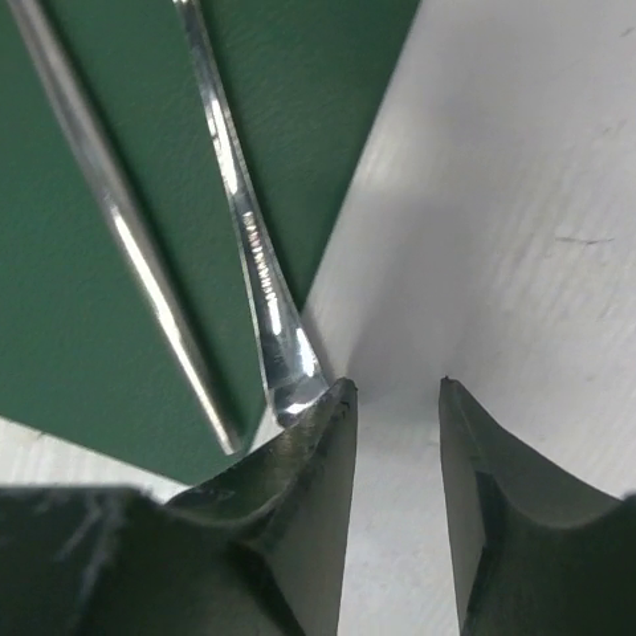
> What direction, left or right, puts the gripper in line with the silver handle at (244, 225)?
left
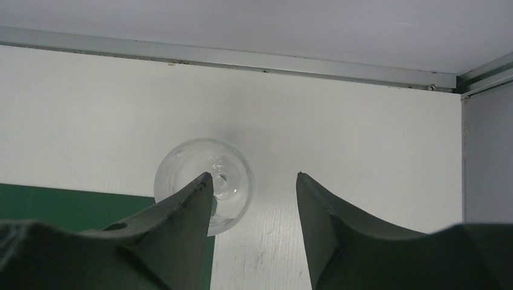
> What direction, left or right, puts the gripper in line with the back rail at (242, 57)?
left
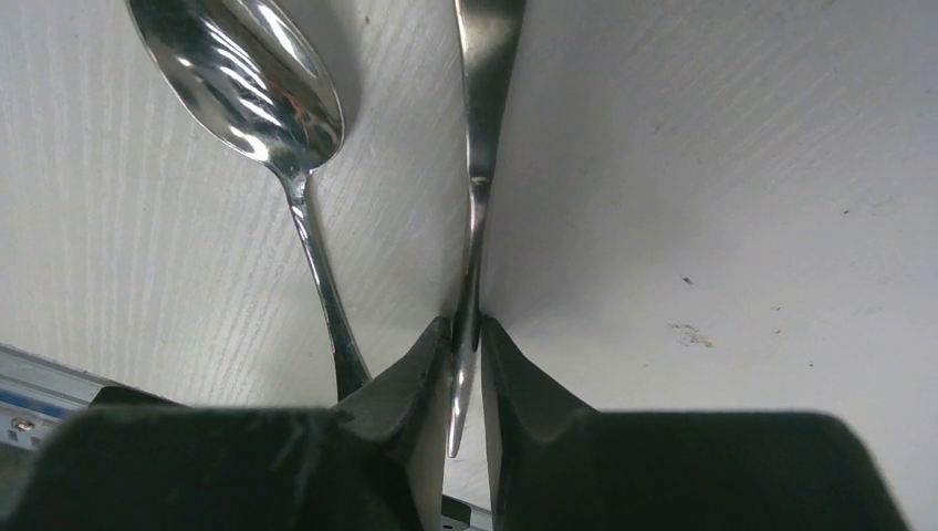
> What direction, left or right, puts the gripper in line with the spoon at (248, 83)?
left
